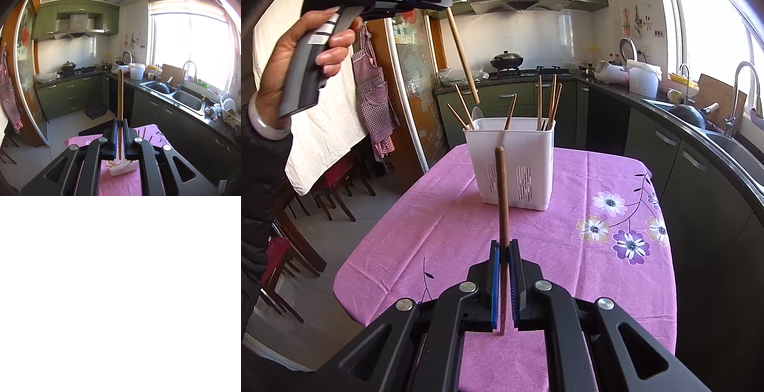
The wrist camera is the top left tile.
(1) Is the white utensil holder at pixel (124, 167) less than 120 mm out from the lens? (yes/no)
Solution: No.
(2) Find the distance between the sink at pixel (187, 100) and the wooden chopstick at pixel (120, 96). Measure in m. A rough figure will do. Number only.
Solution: 1.16
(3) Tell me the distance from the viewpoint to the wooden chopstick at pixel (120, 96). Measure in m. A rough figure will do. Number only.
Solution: 0.11
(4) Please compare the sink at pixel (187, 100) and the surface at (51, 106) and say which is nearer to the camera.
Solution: sink at pixel (187, 100)
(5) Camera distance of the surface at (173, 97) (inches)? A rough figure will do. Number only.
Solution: 35
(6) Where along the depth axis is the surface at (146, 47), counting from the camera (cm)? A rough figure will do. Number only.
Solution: 138
